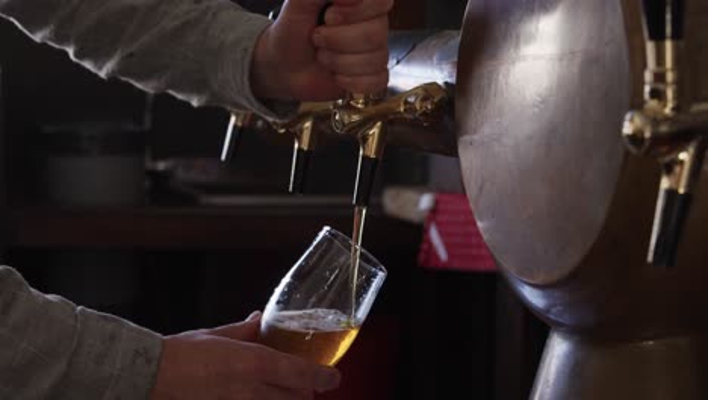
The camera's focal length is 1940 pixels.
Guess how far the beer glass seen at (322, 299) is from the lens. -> 62.9 in.
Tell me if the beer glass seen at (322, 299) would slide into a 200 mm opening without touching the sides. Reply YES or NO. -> YES.
